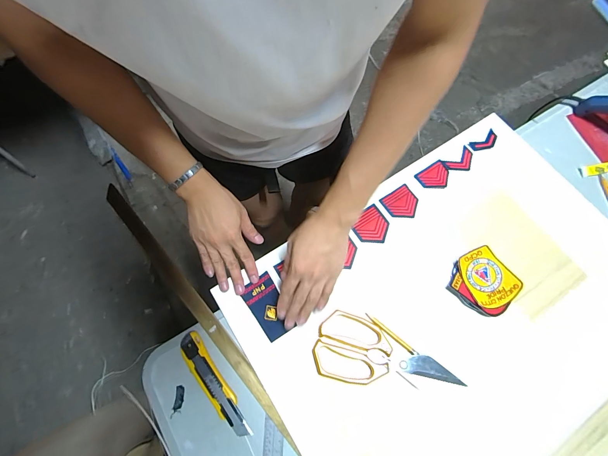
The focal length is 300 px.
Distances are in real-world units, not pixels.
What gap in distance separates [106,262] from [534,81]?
2.339m

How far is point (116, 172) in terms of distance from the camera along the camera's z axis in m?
1.414

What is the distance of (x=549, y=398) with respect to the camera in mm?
488

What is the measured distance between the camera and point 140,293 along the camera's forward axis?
1.221 m

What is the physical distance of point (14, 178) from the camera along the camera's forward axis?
55.22 inches

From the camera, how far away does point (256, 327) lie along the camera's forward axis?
479 mm

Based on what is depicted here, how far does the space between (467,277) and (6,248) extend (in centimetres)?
171.3

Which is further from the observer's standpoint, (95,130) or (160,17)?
(95,130)

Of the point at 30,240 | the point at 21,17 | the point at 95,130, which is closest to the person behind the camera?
the point at 21,17

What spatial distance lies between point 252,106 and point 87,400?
4.174ft

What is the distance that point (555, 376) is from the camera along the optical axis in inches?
19.64

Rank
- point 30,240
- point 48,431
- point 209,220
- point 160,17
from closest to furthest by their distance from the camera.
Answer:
point 160,17, point 209,220, point 48,431, point 30,240

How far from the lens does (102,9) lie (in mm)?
204

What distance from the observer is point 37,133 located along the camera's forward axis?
4.323 feet

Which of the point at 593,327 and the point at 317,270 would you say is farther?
the point at 593,327

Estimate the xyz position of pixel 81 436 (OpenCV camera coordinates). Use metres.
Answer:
(-0.714, 0.668, 0.967)

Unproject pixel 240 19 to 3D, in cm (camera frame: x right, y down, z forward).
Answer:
(-4.7, -15.2, 22.0)

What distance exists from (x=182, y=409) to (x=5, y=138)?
1469 millimetres

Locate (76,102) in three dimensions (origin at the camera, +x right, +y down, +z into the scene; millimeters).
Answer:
(-268, -147, 354)

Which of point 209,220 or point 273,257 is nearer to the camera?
point 209,220

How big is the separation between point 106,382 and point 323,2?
1361 millimetres

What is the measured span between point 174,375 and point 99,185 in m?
1.293

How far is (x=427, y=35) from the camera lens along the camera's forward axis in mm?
294
